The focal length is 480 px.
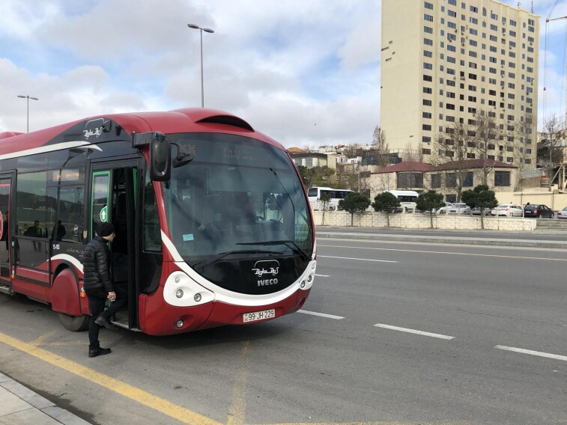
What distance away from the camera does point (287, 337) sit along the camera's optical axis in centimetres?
652

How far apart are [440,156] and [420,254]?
58.2m

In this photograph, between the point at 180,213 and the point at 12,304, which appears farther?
the point at 12,304

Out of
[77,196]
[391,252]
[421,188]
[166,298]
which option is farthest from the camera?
[421,188]

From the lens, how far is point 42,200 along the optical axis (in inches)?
293

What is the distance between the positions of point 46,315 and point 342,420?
593 centimetres

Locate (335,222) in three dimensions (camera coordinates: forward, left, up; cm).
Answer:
(4316, -468, -92)

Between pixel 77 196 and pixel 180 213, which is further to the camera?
pixel 77 196

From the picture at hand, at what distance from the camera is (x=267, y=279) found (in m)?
5.74

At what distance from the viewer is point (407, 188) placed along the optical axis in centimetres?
7251

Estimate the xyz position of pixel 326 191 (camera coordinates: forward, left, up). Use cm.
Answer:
(5425, -486, 243)

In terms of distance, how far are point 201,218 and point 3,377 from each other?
258 centimetres

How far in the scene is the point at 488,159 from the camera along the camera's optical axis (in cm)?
6802

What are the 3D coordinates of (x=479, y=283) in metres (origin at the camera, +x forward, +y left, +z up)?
(10.52, -4.33, -1.58)

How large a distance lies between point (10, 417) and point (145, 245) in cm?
213

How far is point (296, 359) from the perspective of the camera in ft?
18.5

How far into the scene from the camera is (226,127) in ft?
19.8

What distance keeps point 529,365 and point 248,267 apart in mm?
3352

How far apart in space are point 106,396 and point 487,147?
73.5 m

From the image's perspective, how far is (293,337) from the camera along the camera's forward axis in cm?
652

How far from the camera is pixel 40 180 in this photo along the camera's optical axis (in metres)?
7.53

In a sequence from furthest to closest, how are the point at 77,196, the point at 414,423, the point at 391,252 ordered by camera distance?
the point at 391,252 → the point at 77,196 → the point at 414,423

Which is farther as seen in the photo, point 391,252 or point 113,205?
point 391,252
